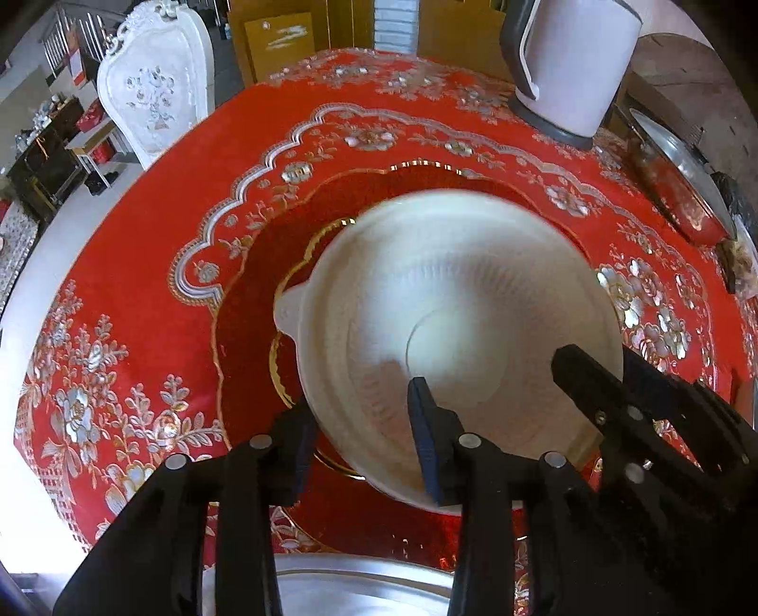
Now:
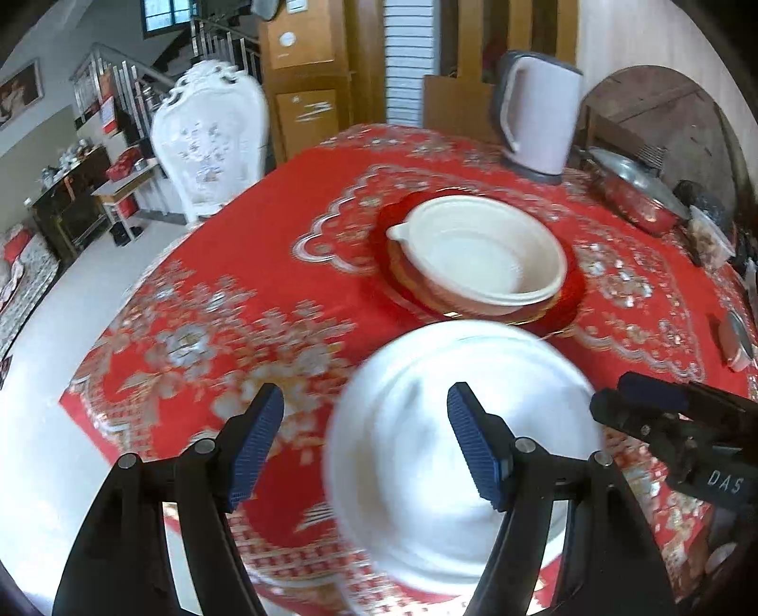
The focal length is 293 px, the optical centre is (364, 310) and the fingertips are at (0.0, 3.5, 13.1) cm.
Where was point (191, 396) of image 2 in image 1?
[89, 482]
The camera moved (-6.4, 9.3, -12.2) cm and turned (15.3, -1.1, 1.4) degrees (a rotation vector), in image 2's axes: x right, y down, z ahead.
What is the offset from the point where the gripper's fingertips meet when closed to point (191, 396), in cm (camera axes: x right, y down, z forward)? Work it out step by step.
Match in image 1: (89, 482)
Lens distortion: too large to triangulate
Estimated depth ≈ 20.0 cm
Right of the camera ≈ -14.0 cm
Down from the camera ≈ 7.0 cm
From the fingertips = (right, down, depth) − fingertips = (-14.0, 7.0, 20.0) − (0.0, 3.5, 13.1) = (-14.0, 3.5, 6.9) cm
Would the fingertips close on that exact spot? no
